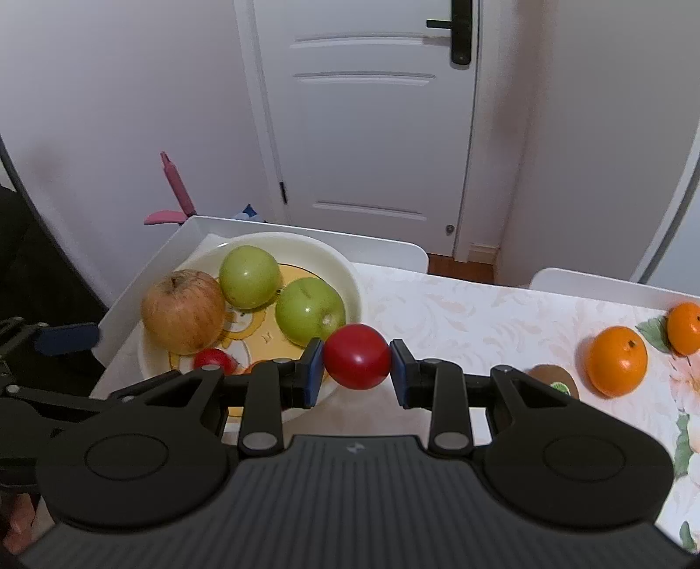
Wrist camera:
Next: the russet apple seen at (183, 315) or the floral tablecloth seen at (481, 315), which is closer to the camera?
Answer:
That would be the russet apple.
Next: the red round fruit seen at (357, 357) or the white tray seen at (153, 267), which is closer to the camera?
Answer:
That would be the red round fruit.
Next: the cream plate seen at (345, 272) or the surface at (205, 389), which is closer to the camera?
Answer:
That would be the surface at (205, 389).
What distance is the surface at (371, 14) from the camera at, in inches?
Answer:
I'd estimate 30.8 in.
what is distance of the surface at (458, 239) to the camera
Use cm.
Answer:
Looks like 129.2 cm.
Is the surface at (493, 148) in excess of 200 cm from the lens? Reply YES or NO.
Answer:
NO
